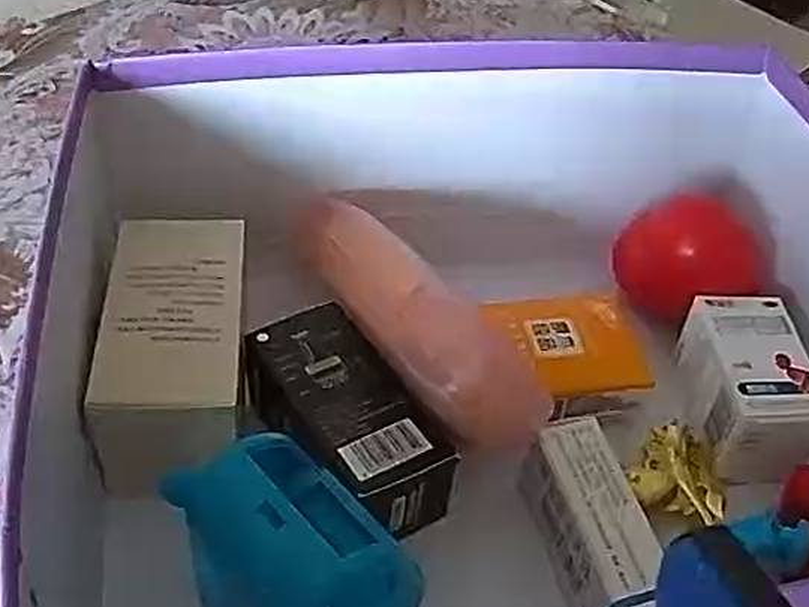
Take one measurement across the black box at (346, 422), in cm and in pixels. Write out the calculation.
Physical span ≈ 9.3 cm
Opposite edges: (265, 324), (431, 523)
Apparent span = √((431 − 265)² + (523 − 324)²) = 259 px
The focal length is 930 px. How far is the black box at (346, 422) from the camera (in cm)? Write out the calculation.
Depth = focal length × physical span / apparent span = 930 × 9.3 / 259 = 33.4 cm
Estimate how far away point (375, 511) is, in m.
0.29
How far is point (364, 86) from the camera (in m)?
0.35
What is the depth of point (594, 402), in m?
0.33
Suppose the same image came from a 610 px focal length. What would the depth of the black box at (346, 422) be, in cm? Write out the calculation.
Depth = focal length × physical span / apparent span = 610 × 9.3 / 259 = 21.9 cm
